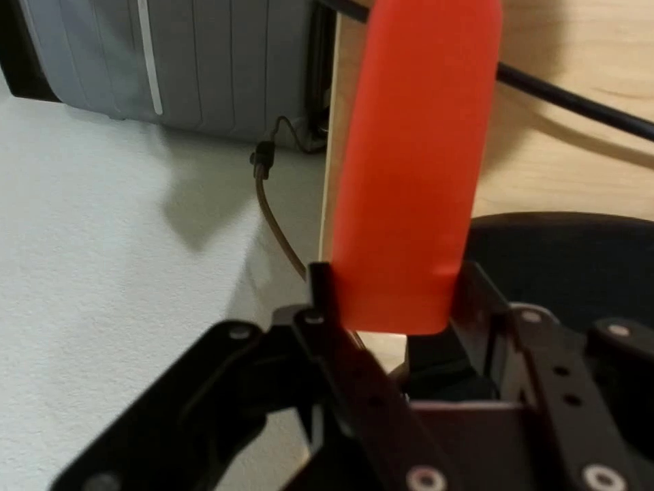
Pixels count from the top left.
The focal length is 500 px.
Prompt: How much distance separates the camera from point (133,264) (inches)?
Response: 27.9in

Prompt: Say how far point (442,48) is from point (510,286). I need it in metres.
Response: 0.170m

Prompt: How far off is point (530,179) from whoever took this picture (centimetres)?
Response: 26.1cm

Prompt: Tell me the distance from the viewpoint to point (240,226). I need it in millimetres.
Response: 784mm

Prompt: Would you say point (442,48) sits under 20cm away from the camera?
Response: Yes

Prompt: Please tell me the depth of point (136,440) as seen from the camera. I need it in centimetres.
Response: 8.3cm

